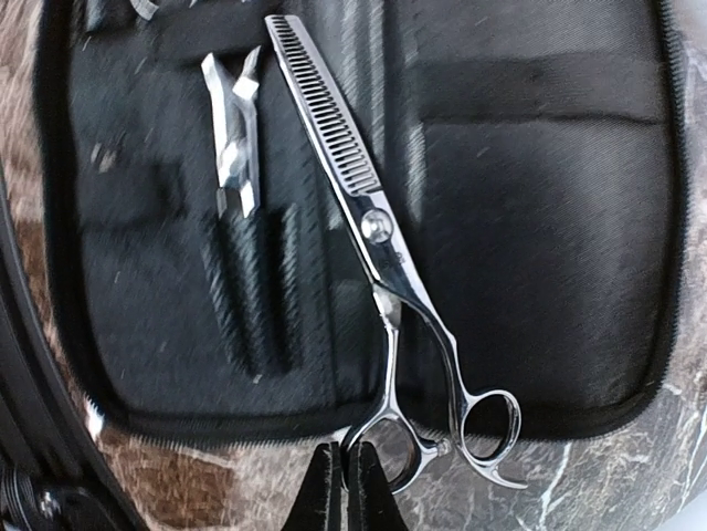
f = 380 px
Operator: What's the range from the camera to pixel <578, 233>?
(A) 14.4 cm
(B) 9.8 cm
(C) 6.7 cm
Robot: (B) 9.8 cm
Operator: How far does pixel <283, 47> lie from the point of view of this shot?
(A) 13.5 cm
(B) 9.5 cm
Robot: (B) 9.5 cm
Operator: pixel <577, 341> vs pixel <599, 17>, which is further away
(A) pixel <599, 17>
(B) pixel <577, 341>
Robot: (B) pixel <577, 341>
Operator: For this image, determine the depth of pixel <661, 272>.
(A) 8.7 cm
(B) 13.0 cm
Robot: (A) 8.7 cm
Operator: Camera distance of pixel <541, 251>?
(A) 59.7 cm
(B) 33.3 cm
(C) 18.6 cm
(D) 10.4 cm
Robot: (D) 10.4 cm
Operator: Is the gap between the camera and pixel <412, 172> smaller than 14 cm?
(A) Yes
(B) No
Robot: (A) Yes
